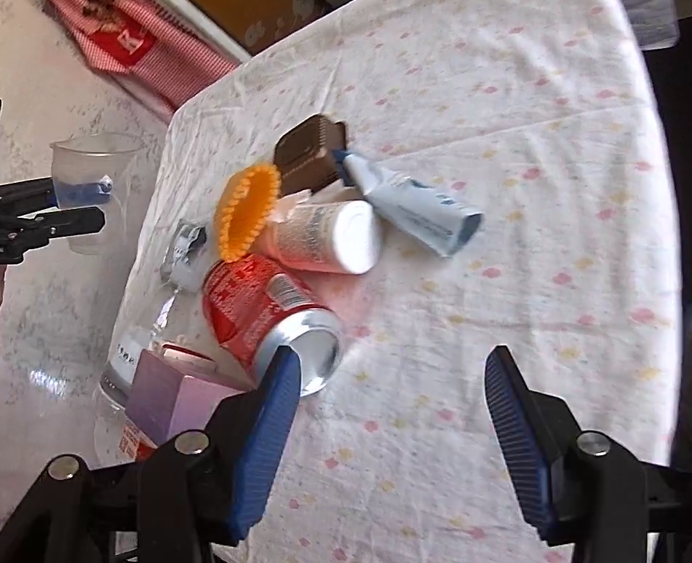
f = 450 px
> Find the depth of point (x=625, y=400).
7 in
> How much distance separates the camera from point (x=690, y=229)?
28 in
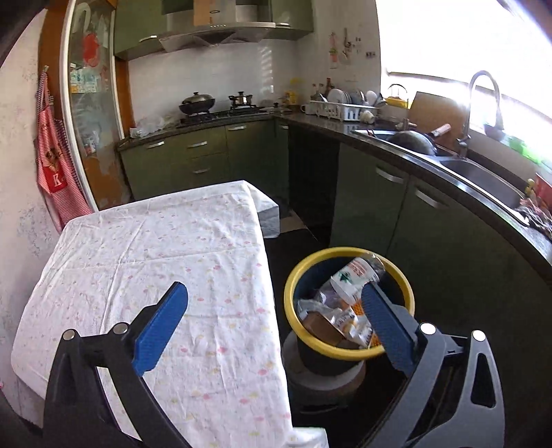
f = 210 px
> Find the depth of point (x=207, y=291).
12 in
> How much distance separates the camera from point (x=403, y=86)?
35 in
